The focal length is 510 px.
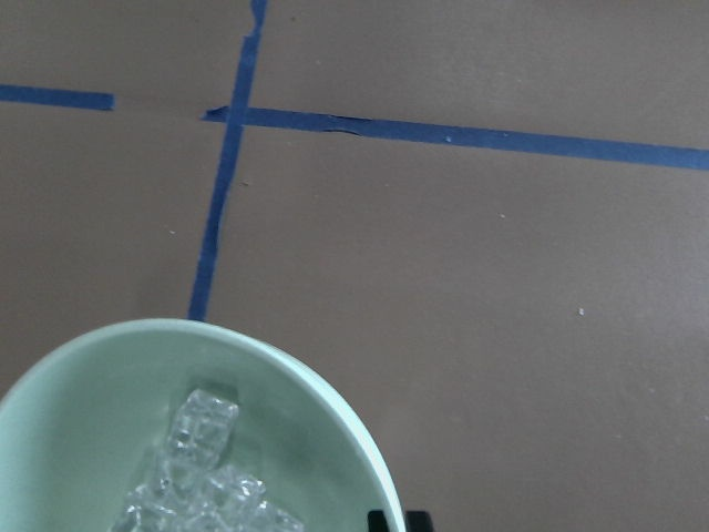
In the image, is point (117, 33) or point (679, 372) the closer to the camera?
point (679, 372)

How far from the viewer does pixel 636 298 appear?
0.796ft

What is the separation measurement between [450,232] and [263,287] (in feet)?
0.33

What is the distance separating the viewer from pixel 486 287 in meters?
0.25

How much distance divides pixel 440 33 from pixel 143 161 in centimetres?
17.3

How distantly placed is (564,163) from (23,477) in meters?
0.27

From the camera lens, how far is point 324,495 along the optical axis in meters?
0.19

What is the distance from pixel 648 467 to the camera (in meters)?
0.23

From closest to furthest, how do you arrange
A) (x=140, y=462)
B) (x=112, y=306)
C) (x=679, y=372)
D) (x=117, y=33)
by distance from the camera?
(x=140, y=462) → (x=679, y=372) → (x=112, y=306) → (x=117, y=33)

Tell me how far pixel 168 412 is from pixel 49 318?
127mm

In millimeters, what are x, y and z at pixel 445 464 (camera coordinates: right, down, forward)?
(42, 94, 241)

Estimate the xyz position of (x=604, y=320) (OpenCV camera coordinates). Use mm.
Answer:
(118, 27, 243)

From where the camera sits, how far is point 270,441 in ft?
0.64

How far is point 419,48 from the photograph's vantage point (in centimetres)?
26.9

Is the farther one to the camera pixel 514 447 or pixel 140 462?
pixel 514 447

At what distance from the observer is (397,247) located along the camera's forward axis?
0.845ft

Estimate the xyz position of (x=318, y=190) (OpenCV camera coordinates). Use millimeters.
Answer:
(-19, -39, 266)

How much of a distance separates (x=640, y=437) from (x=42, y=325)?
30.5cm

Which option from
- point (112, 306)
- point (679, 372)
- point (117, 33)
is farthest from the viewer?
point (117, 33)

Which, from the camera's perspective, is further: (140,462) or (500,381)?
(500,381)

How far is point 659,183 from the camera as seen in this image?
24.8 cm

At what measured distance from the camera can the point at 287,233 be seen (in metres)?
0.27

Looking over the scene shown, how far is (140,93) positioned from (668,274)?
28.9 cm
